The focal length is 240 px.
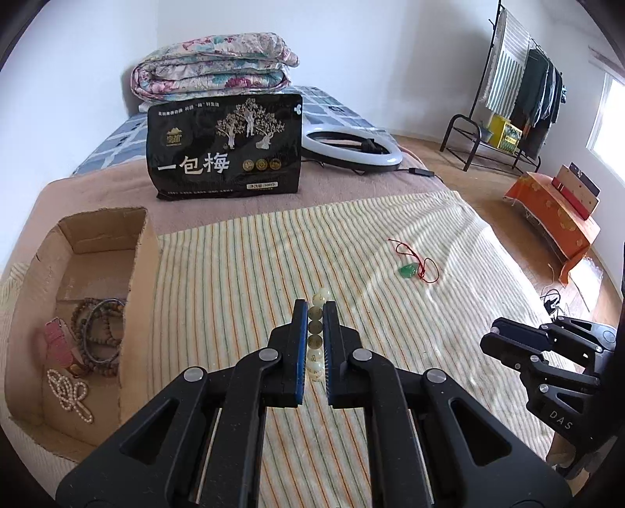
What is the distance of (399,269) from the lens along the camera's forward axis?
28.4 centimetres

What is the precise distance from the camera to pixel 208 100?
26.5 centimetres

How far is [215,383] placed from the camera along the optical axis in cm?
6.3

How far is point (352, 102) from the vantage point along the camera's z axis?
1.485 metres

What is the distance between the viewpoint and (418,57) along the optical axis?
49.46 inches

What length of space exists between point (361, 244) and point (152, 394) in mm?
285

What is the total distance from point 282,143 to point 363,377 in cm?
31.9

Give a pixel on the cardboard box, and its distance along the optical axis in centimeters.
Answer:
(135,297), 15.6 centimeters

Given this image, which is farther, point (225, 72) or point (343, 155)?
point (225, 72)

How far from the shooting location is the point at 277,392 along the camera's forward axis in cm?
6.1

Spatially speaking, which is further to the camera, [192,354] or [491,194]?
[491,194]

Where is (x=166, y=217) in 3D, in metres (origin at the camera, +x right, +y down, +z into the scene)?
(-0.211, -0.043, 0.297)

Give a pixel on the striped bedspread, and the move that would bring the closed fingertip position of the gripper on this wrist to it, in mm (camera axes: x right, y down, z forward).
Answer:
[242, 273], offset (-75, -6, 119)

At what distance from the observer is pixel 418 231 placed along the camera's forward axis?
0.338m

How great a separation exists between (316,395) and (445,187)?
506mm

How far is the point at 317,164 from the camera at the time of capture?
448 millimetres

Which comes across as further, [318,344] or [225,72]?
[225,72]

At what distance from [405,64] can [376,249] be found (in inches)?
70.13

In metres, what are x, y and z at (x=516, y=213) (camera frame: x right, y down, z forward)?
(1.390, -0.228, 1.207)
